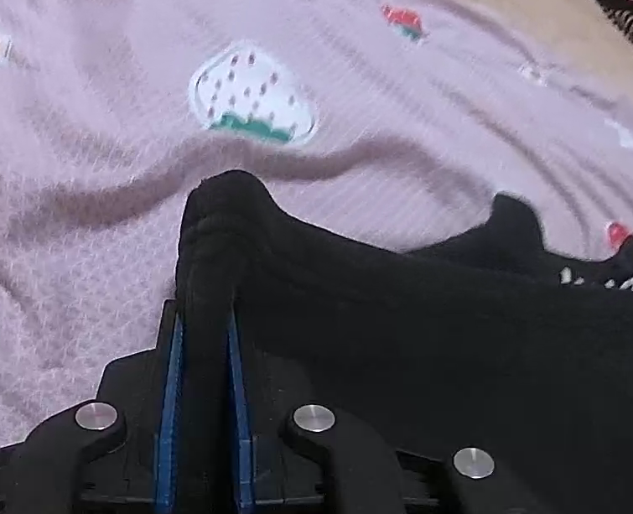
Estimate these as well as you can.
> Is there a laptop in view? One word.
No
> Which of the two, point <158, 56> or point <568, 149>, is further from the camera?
Point <568, 149>
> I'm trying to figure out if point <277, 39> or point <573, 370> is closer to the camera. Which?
Point <573, 370>
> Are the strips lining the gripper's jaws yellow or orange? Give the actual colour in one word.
Blue
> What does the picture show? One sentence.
A black gripper with blue-lined jaws is holding a piece of black fabric over a pale pink cloth printed with strawberries.
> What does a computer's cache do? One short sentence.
It keeps frequently used data close at hand so it can be accessed faster.
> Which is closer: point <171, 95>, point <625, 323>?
Point <171, 95>
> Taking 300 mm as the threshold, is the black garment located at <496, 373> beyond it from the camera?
No
